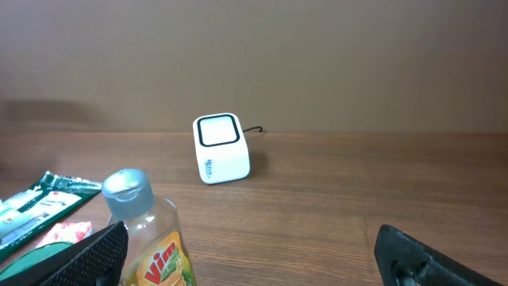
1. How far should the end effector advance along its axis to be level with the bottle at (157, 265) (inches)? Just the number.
2.5
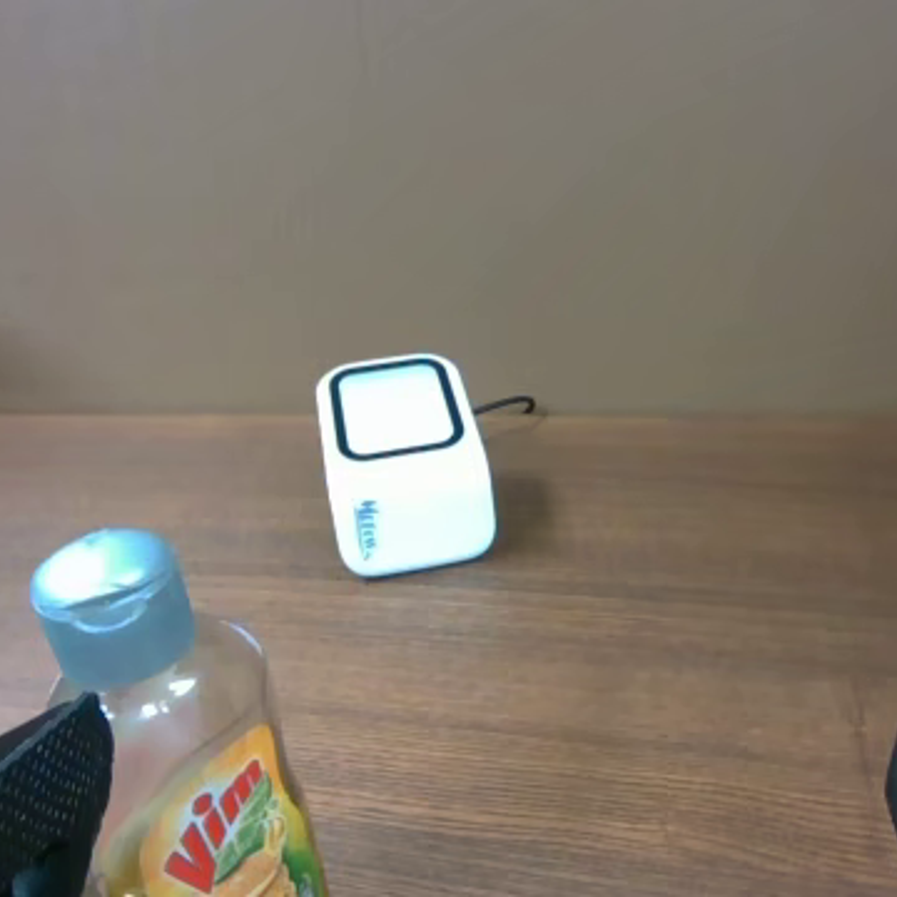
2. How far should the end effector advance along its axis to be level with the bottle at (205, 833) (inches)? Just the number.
2.5
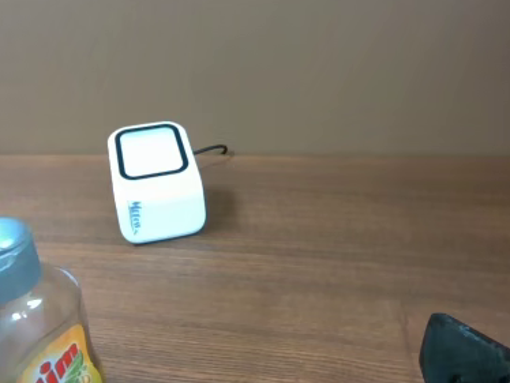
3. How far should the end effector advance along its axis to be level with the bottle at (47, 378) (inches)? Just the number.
2.5
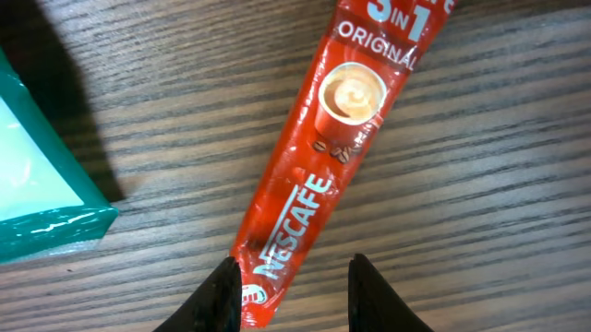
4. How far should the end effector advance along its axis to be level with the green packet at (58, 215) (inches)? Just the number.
0.3
